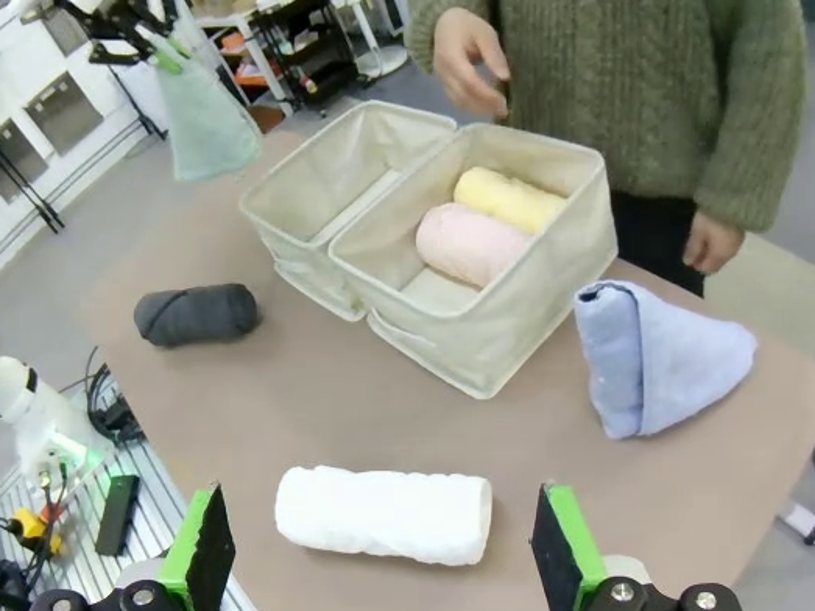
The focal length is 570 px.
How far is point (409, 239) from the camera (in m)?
0.728
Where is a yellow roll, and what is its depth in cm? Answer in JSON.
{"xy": [491, 194], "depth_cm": 69.1}
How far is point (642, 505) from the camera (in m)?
0.483
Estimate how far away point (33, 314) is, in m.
3.011
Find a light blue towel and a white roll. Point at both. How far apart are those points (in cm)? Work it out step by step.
Light blue towel: at (666, 360), depth ≈ 44.8 cm
White roll: at (429, 519), depth ≈ 47.6 cm
Difference in the image plane ≈ 24.9 cm
Depth difference = 47.6 − 44.8 = 2.8 cm
Total distance = √(difference in the image plane² + depth difference²) = √(24.9² + 2.8²) = 25.1 cm
